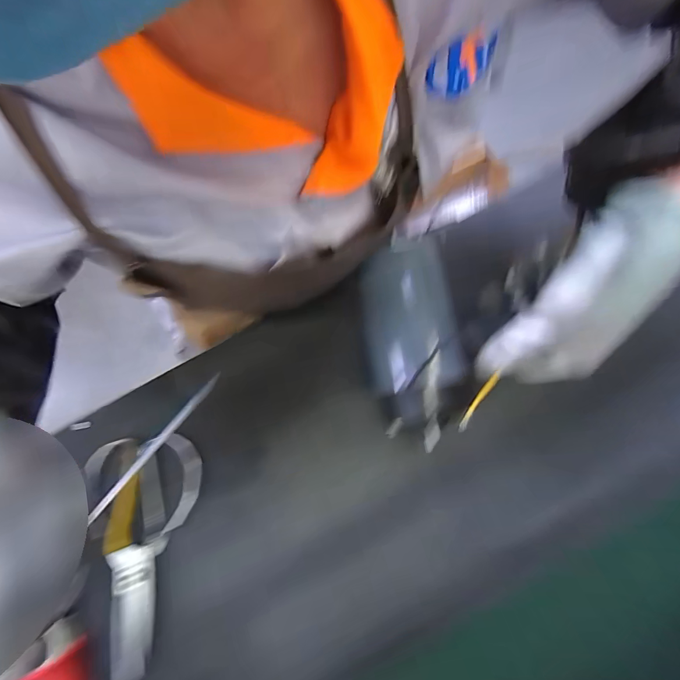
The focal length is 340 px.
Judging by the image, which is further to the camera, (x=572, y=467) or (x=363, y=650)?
(x=363, y=650)

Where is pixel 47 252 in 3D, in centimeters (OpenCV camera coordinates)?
(-14.2, -4.2, 16.4)

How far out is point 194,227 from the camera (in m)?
0.178

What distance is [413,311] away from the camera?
30.1cm

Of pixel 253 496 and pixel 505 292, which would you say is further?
pixel 253 496

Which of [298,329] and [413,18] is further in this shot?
[298,329]

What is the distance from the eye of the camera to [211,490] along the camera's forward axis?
328 millimetres

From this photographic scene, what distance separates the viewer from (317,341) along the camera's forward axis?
332 mm

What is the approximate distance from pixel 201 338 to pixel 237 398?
0.327 feet

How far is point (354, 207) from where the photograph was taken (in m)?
0.214

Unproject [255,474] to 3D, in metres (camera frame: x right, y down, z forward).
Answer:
(-0.081, 0.130, 0.326)

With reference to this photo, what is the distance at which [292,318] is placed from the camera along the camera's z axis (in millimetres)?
335

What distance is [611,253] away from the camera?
0.628 feet

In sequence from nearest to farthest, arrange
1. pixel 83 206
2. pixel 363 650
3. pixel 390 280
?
pixel 83 206, pixel 390 280, pixel 363 650

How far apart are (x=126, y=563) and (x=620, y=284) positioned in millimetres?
434

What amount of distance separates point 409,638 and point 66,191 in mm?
512

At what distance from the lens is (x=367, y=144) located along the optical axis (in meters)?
0.168

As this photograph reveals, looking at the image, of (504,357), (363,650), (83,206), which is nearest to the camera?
(83,206)

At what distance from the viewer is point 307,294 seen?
32.6 cm

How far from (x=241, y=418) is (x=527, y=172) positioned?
0.380 meters

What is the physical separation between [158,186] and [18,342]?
19.4 centimetres

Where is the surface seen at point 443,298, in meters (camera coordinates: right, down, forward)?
(0.091, -0.036, 0.295)

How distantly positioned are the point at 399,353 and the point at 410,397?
40 millimetres
